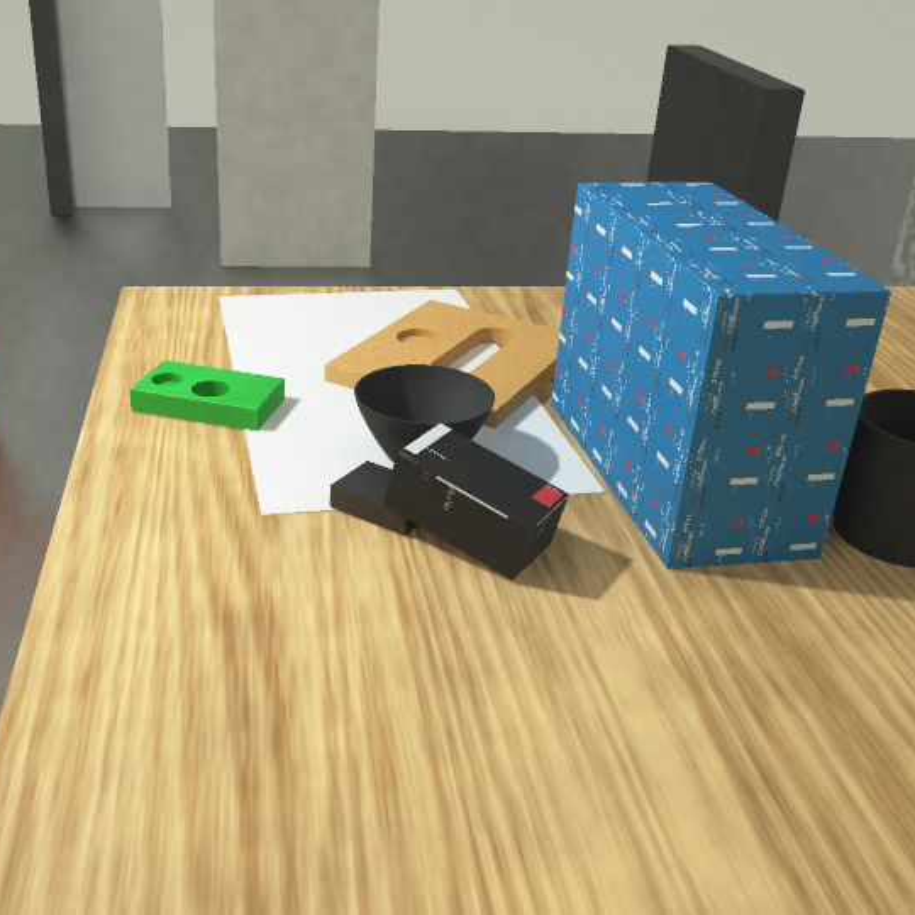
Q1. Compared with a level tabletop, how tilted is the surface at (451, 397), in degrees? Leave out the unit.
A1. 63

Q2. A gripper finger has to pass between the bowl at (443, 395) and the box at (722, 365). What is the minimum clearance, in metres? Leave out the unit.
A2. 0.07

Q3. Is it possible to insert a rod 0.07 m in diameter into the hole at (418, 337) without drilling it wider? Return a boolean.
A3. False

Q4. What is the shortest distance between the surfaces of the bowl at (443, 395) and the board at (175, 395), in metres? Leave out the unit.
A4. 0.08

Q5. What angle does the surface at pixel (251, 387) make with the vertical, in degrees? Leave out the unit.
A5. 90

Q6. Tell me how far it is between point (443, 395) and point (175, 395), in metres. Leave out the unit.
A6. 0.20

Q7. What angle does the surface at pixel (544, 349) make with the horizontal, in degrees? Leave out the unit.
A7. 0

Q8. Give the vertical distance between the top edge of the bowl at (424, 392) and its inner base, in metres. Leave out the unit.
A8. 0.04

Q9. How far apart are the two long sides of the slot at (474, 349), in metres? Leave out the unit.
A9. 0.04

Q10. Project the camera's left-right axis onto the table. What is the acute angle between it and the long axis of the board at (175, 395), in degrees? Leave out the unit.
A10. 12

